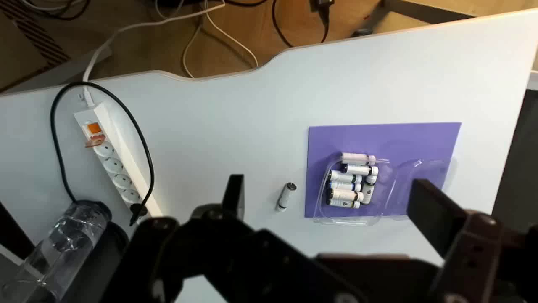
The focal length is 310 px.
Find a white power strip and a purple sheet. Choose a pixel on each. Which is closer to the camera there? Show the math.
White power strip: at (94, 120), depth ≈ 60.3 cm
Purple sheet: at (415, 144), depth ≈ 68.3 cm
Comparison: 60.3 < 68.3
Closer to the camera: white power strip
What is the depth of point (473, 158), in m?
0.706
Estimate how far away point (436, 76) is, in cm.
60.9
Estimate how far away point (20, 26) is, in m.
1.248
